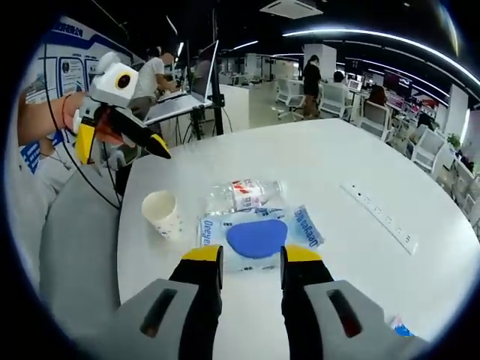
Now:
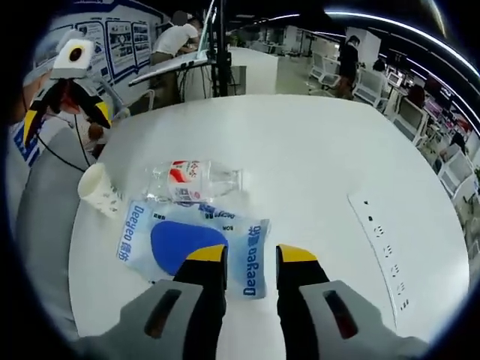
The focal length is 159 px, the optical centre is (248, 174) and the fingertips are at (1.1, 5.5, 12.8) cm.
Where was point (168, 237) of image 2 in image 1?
[244, 234]
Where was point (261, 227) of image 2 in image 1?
[301, 210]
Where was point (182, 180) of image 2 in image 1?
[246, 191]
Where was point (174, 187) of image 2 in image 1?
[240, 197]
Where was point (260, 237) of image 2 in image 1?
[304, 214]
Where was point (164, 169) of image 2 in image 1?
[227, 188]
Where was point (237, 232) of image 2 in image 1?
[288, 217]
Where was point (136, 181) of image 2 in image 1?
[193, 204]
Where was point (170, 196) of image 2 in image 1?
[234, 206]
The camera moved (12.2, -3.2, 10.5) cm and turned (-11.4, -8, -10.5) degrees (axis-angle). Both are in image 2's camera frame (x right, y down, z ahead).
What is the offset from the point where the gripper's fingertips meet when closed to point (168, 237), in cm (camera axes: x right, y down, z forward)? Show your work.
Match in image 1: (244, 234)
Lens distortion: too large to triangulate
Depth by eye ≈ 18.0 cm
Right of the camera ≈ -10.7 cm
Down from the camera ≈ 8.4 cm
From the fingertips = (right, down, depth) − fingertips = (-10.7, 8.4, 18.0) − (1.1, 5.5, 12.8) = (-11.8, 2.9, 5.2) cm
Between the fingers? no
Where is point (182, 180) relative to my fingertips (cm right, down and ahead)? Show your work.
Match in image 1: (246, 191)
Lens distortion: small
Corrected for the turn = (246, 191) rotated by (11.4, 8, 10.5) degrees = (268, 161)
Parallax in x = 268 − 182 = 86 px
Pixels from centre = 268 − 248 = 20 px
Depth = (focal length × move right − pixels from centre × move ahead) ÷ parallax = (159 × 12.2 − 20 × 10.5) ÷ 86 = (1939.8 − 210) ÷ 86 = 1729.8 ÷ 86 = 20.1 cm
Right of the camera ≈ -8.9 cm
Down from the camera ≈ 0.8 cm
From the fingertips = (right, down, depth) − fingertips = (-8.9, 0.8, 20.1) − (1.1, 5.5, 12.8) = (-10.0, -4.7, 7.3) cm
Between the fingers? no
